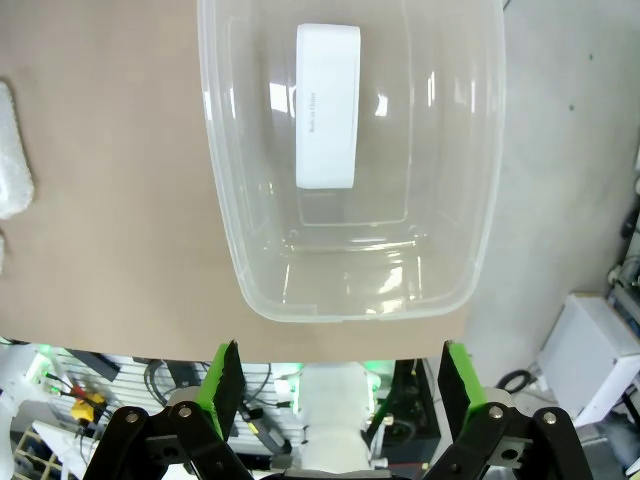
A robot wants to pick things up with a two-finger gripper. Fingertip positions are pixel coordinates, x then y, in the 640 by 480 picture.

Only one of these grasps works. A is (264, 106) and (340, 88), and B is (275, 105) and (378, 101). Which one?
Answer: B

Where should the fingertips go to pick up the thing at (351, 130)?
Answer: [[286, 103], [367, 104]]

